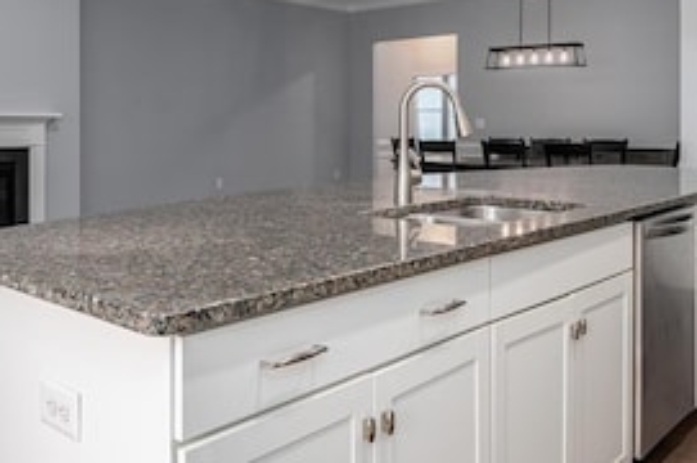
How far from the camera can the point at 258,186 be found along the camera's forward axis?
891 centimetres

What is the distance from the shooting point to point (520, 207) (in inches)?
99.9

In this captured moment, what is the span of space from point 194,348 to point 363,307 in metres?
0.39

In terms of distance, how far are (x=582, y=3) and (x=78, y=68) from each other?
17.5 ft

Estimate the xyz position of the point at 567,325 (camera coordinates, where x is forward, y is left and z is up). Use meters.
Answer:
(2.05, -0.54, -0.22)

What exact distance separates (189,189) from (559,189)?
5894mm

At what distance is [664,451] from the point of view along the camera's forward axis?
2.82m

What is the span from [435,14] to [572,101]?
6.36ft

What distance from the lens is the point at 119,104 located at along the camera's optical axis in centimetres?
730

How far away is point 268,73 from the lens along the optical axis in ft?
29.4

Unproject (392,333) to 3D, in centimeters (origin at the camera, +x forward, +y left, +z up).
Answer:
(142, -7, -18)

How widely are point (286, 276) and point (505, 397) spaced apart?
29.9 inches

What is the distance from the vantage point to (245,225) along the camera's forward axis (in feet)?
6.05

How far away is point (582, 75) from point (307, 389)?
25.4ft

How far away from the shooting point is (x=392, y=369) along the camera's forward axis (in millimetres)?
1427

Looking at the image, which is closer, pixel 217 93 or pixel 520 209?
pixel 520 209

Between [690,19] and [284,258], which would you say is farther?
[690,19]

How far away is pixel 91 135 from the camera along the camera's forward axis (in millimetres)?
7049

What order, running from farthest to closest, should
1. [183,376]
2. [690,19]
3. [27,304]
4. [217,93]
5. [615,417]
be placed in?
[217,93]
[690,19]
[615,417]
[27,304]
[183,376]

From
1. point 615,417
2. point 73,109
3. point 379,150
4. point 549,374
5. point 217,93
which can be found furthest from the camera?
point 379,150

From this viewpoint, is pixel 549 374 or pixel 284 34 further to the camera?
pixel 284 34

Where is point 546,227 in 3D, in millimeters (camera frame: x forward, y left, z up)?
(1904, -463, 23)

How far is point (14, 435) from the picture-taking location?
1.33 metres
